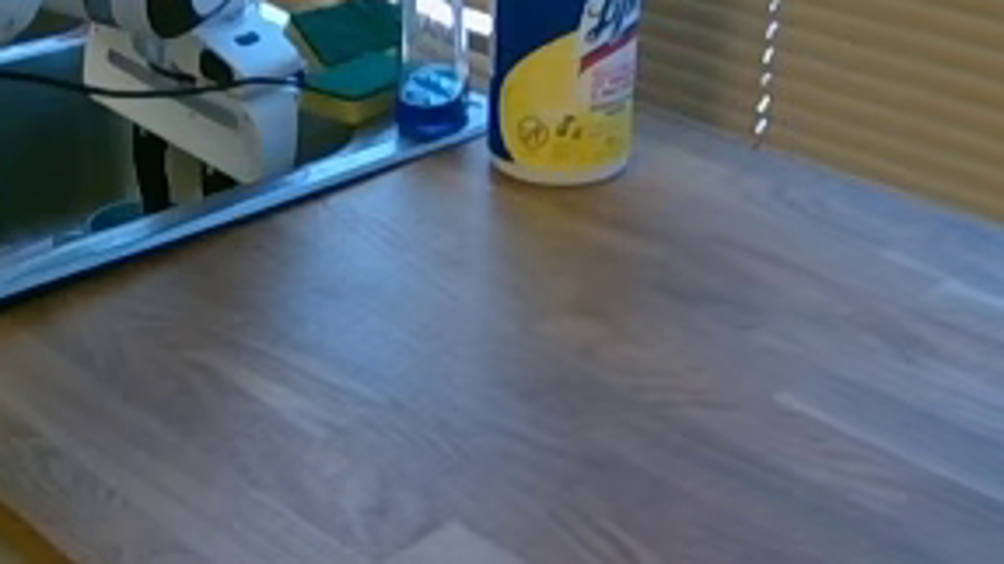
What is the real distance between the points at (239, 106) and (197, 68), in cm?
4.0
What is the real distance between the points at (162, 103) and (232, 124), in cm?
7.3
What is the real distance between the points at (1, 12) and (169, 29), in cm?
23.5
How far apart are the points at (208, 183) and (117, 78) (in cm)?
10.9
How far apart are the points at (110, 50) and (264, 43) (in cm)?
14.6
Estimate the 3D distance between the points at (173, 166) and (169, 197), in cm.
2.9
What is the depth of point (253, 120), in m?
0.998
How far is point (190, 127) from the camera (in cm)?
105.3
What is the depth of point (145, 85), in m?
1.065
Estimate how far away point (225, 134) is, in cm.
103.2
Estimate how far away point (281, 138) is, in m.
1.021
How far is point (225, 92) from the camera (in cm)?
99.1
